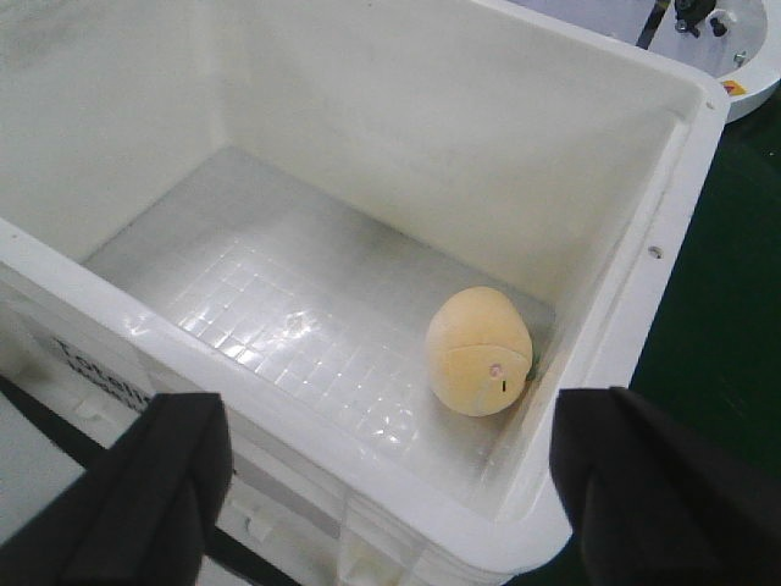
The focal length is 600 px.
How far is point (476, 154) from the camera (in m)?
0.42
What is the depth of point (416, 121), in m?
0.43
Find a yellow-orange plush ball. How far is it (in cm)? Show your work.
Position in the image: (478, 341)
Edge pixels: (478, 287), (478, 415)
Apparent size = 415 - 287 = 128 px
True size: about 8.3 cm
Depth = focal length * true size / apparent size = 600 * 8.3 / 128 = 38.9 cm
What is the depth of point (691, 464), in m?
0.08
